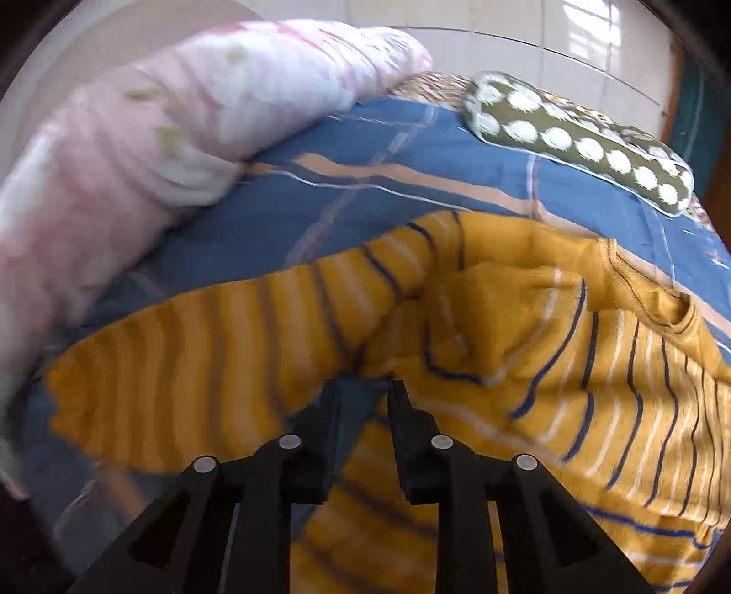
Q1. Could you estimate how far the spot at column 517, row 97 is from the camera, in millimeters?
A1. Around 250 millimeters.

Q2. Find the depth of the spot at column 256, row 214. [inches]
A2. Around 10.4 inches.

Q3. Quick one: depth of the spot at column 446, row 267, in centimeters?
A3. That's 18.8 centimeters.

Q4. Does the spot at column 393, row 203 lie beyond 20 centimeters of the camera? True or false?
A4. True.

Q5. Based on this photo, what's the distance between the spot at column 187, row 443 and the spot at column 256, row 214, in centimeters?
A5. Straight line: 22.3 centimeters.

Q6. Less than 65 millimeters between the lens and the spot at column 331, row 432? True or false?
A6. False.

